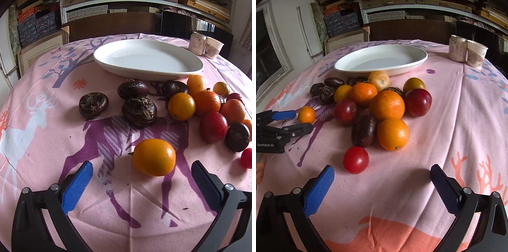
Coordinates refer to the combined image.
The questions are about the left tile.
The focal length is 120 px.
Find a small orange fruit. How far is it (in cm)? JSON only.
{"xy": [154, 157], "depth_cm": 9.9}
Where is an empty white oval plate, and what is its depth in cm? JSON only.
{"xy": [149, 58], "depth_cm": 27.0}
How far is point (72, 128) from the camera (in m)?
0.141
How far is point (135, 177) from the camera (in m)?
0.114
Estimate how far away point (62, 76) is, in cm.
21.9
